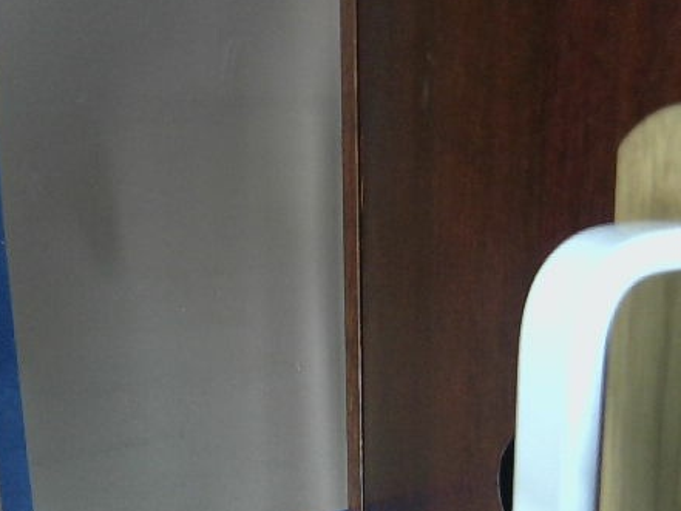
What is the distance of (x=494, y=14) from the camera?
0.192m

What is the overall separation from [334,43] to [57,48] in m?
0.098

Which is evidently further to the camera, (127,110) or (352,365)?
(352,365)

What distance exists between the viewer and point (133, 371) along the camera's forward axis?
0.249m

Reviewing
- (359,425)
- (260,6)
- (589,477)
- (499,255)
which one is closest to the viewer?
(589,477)

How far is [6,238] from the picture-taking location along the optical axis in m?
0.226

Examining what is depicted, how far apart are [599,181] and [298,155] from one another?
0.129 metres

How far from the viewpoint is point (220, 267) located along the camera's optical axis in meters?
0.259

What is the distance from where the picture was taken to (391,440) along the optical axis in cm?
25.8

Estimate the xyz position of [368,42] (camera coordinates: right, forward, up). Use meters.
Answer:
(0.009, 0.251, 0.073)

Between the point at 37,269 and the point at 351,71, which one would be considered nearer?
the point at 37,269

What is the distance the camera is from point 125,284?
9.64 inches

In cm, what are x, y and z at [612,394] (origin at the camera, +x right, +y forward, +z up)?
(5.5, 14.8, -2.8)

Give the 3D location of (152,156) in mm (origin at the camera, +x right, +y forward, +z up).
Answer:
(-65, 244, 34)

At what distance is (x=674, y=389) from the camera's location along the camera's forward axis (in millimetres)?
136

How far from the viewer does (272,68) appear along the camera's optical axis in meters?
0.261

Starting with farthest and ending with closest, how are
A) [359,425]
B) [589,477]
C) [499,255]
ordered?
[359,425] → [499,255] → [589,477]

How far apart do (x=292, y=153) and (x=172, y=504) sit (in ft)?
0.456

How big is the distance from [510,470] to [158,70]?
0.555 feet

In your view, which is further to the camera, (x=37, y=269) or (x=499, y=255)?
(x=37, y=269)

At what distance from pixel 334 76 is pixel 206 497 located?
16.7 centimetres

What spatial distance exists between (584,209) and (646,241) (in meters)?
0.046

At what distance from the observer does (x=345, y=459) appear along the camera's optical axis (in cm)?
29.3
